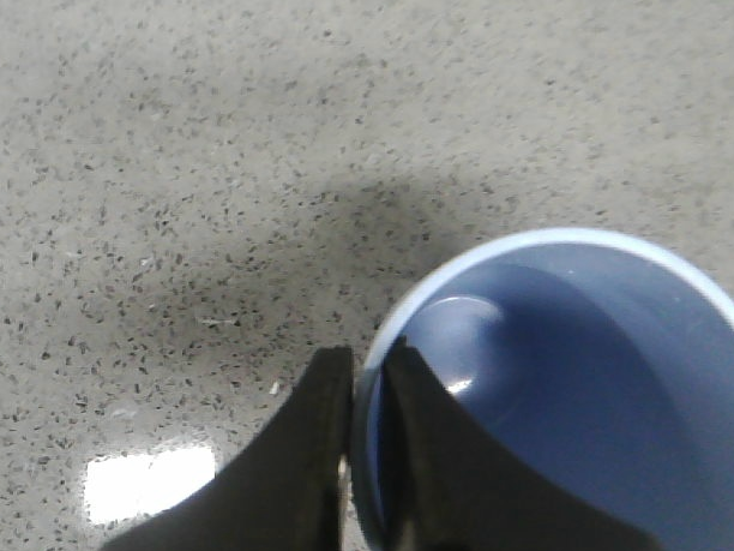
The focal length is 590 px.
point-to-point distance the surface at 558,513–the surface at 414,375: 0.04 m
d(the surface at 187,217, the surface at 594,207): 0.16 m
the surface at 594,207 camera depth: 0.24 m
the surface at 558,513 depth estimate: 0.07 m
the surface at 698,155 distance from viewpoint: 0.25 m
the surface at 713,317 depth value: 0.12 m
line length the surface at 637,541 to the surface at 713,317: 0.08 m
